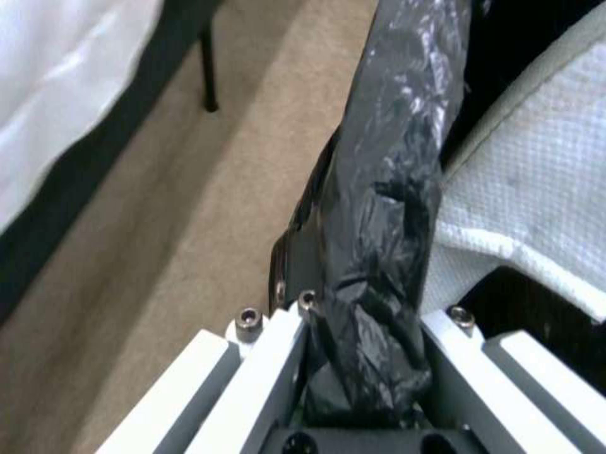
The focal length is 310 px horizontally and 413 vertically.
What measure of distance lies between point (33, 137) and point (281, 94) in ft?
1.81

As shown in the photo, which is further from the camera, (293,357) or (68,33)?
(68,33)

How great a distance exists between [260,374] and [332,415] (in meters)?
0.02

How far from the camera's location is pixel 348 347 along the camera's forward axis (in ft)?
0.23

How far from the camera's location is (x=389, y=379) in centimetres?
6.9

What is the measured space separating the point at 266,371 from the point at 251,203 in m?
0.51

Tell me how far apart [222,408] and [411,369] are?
1.70 inches

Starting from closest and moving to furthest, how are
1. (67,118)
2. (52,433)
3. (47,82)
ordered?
(47,82) < (67,118) < (52,433)

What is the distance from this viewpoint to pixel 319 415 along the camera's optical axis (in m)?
0.07

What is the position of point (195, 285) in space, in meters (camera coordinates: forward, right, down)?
(0.502, -0.176, 0.076)

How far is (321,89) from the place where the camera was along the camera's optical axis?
27.95 inches

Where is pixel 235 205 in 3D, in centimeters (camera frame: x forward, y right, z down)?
(56.6, -12.6, -2.5)

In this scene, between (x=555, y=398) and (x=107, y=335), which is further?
(x=107, y=335)

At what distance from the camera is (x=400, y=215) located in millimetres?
79

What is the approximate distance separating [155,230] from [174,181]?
0.08m

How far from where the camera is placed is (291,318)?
0.09 m

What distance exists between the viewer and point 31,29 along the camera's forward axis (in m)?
0.14

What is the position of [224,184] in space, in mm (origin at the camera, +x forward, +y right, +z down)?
(577, -148, -55)

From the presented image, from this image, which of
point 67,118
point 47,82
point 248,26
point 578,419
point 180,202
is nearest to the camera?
point 578,419

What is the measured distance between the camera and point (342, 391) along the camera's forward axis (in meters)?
0.07

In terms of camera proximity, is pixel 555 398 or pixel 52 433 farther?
pixel 52 433

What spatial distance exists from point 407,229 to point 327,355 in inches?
1.24

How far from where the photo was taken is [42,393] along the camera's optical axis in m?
0.41
